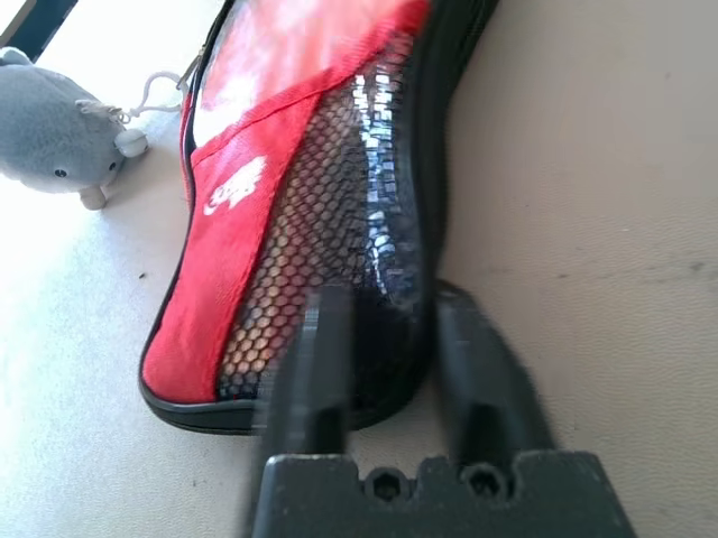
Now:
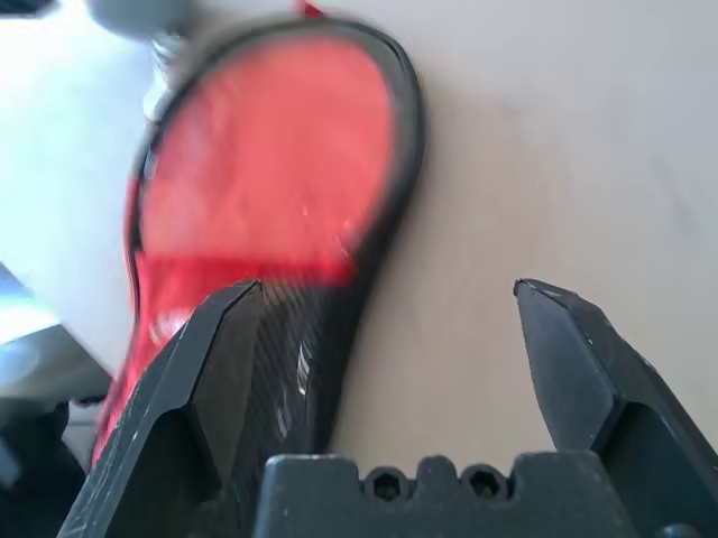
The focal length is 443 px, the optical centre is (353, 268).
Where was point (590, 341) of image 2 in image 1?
on the gripper
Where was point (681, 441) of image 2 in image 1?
on the gripper
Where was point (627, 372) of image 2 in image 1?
on the gripper
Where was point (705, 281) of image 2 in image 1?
out of view
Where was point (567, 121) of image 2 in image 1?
out of view
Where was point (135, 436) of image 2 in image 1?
on the gripper
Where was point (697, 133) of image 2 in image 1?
out of view
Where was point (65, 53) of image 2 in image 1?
[51, 227]
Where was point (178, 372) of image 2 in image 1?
on the gripper
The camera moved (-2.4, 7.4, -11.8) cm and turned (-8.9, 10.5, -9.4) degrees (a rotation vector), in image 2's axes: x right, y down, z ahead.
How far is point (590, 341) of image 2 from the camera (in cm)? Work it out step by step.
Same point in image 1: it moves with the camera, so can't triangulate
Depth ≈ 8.8 cm
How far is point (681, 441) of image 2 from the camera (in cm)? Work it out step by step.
Same point in image 1: it moves with the camera, so can't triangulate
Depth ≈ 6.8 cm
